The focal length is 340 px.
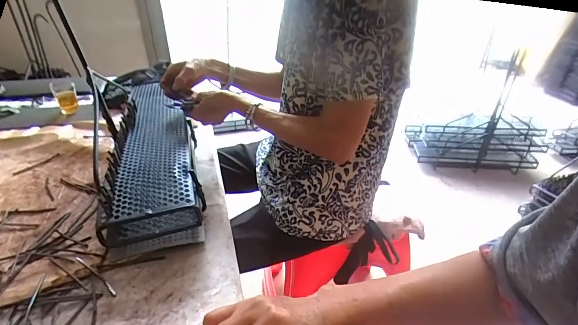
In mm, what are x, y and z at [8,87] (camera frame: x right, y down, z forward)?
(-923, -245, 1115)

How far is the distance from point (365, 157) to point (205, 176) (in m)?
0.34

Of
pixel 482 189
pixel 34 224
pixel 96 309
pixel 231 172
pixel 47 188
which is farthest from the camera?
pixel 482 189

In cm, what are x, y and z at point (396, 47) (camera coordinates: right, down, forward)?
(16.8, -18.0, 53.2)

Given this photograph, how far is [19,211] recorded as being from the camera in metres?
0.63

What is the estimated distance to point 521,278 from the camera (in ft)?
0.98

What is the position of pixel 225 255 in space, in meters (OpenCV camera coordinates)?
(-0.101, 0.149, 0.540)

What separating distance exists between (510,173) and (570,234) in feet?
6.54

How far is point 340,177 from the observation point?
0.66 m

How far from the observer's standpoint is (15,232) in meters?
0.59

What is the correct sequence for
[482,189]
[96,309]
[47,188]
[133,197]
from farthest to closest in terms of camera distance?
[482,189]
[47,188]
[133,197]
[96,309]

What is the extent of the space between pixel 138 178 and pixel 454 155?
6.044 feet

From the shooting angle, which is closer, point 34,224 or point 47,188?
point 34,224

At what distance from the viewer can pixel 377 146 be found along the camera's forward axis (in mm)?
655

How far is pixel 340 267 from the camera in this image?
2.636 feet

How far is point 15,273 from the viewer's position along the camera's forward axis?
1.658 ft

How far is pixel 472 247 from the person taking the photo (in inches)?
77.71

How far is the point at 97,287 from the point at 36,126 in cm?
67.2

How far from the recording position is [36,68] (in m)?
1.59

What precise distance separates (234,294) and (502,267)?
1.093 feet

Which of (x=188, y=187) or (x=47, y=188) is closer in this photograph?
(x=188, y=187)

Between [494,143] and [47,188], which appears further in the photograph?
[494,143]

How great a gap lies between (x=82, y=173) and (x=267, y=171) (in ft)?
1.35
